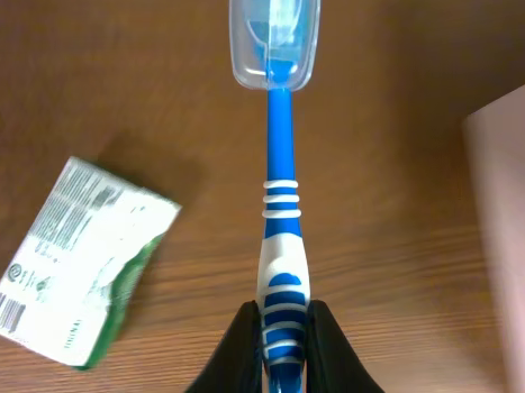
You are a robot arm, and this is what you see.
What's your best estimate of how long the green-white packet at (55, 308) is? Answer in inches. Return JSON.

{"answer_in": 3.4}

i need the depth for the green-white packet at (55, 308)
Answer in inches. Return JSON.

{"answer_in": 6.5}

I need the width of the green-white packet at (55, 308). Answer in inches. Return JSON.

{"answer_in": 2.2}

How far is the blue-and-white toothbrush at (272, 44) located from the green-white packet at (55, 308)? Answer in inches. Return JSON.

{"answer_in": 6.1}

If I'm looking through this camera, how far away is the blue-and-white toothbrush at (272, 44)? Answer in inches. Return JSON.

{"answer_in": 3.8}

